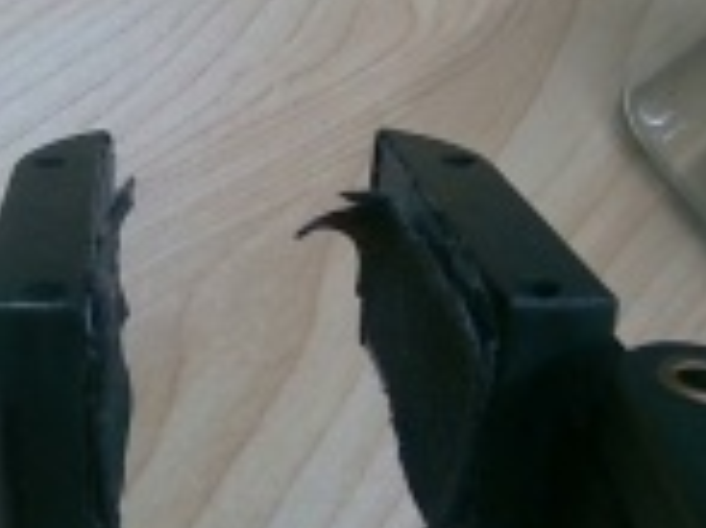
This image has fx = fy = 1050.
From the lens, the spot at 64,271 is about 8.3 cm away.
In this photo, of the spot at 593,132 and the spot at 170,372, the more distant one is the spot at 593,132.
Of the spot at 516,213 and the spot at 271,60, the more remote from the camera is the spot at 271,60.
The depth of the spot at 252,21 is 23.2 cm.
The segment joining the spot at 285,247 and the spot at 64,271 has a length of 12.9 cm.
